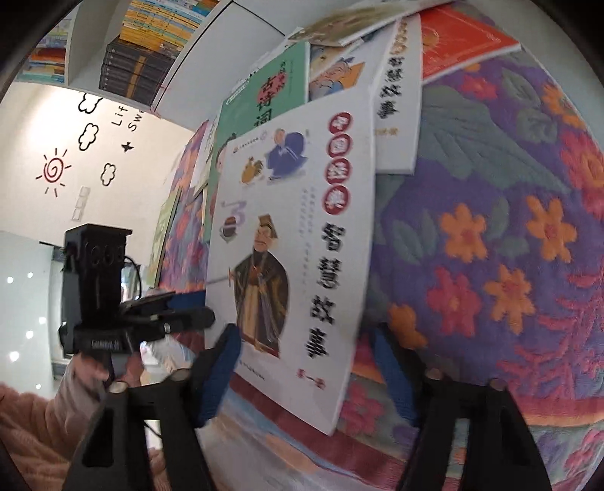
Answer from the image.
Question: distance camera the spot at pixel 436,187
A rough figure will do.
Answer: 10 centimetres

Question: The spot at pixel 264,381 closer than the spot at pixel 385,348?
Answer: no

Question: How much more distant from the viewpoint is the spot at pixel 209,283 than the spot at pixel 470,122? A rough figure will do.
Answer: 14 centimetres

